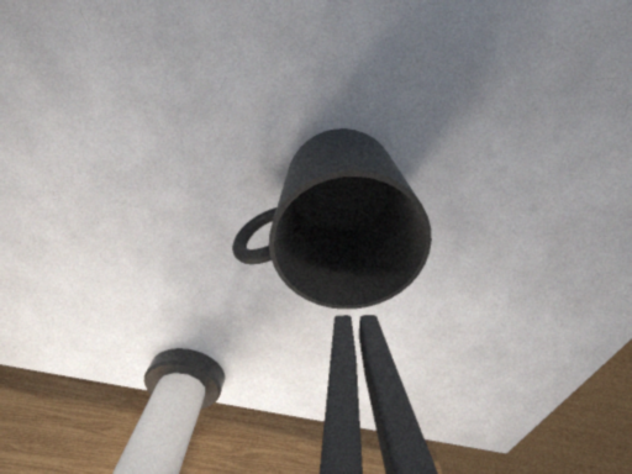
[request] Need to know if the mug at x=342, y=225 is further from the camera than pixel x=321, y=396. Return JSON.
[reply] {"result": false}
[request] Find the distance between pixel x=530, y=338 and the camera. Report lengths in millimetres. Return JSON.
[reply] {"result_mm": 348}
[request] Tell me how far it is between the mug at x=342, y=225 and pixel x=274, y=194. Report lengths in millimetres. Return JSON.
[reply] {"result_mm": 64}
